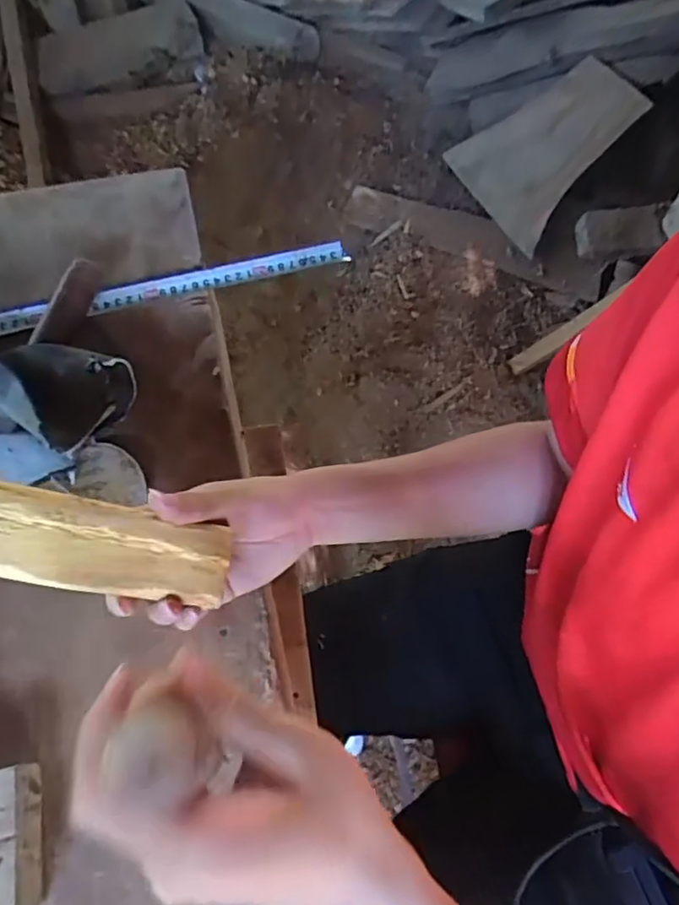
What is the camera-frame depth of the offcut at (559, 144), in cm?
150.1
